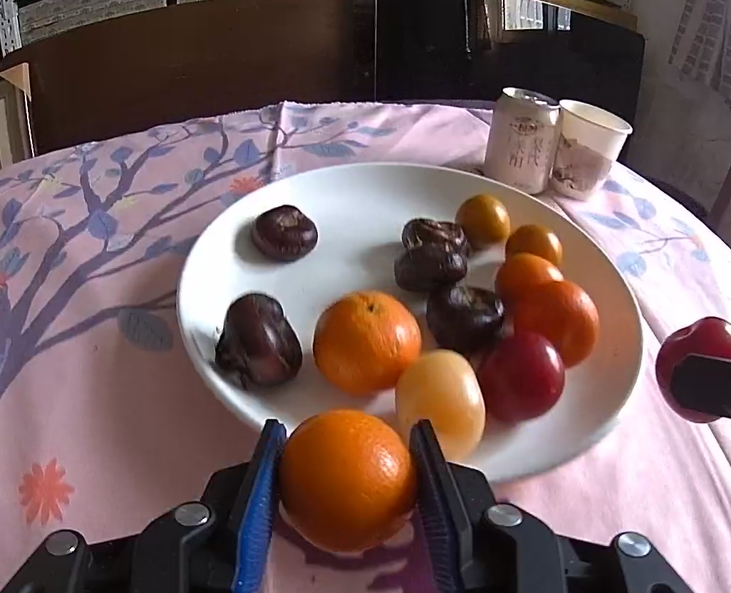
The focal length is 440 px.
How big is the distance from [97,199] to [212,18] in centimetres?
77.1

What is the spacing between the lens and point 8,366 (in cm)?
19.4

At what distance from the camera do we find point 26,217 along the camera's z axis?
12.32 inches

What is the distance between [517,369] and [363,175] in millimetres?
204

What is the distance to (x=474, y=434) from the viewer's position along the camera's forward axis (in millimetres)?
155

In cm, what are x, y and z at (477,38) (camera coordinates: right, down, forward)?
(29.8, -67.9, 98.3)

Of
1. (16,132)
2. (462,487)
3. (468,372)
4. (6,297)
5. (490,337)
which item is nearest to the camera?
(462,487)

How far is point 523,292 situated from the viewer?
0.222 metres

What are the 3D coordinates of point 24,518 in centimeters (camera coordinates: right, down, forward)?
(-15.3, 9.8, 13.3)

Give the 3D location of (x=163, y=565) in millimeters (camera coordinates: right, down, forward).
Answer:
(-34, 46, 59)

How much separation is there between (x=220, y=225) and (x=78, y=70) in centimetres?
94.2

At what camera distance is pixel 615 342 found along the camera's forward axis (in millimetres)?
213

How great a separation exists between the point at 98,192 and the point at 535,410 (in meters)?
0.395

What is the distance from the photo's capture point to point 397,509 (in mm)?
93

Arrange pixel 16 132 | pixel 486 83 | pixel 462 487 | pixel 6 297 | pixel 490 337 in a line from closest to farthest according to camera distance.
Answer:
pixel 462 487 → pixel 490 337 → pixel 6 297 → pixel 16 132 → pixel 486 83

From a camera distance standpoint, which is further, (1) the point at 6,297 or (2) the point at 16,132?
(2) the point at 16,132

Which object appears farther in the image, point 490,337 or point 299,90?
point 299,90

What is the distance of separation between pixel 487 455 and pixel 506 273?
105mm

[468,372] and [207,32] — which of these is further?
[207,32]

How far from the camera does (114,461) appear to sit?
0.164 metres

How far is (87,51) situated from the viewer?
2.517 feet

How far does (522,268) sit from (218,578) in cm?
21.0

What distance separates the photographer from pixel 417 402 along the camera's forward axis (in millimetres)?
156
